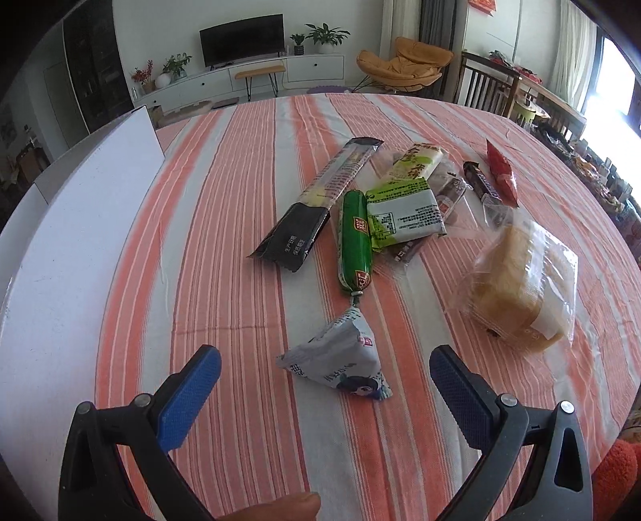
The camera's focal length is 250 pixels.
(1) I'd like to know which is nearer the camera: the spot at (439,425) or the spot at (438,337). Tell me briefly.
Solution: I'd say the spot at (439,425).
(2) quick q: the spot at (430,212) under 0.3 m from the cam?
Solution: yes
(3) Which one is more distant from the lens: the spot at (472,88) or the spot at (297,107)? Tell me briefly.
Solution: The spot at (472,88) is the more distant one.
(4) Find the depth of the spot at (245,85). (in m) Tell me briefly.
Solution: Roughly 1.883 m.
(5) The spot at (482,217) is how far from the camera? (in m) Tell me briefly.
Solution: I'd estimate 0.211 m.
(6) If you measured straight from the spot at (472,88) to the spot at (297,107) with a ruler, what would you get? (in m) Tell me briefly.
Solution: I get 2.159 m.
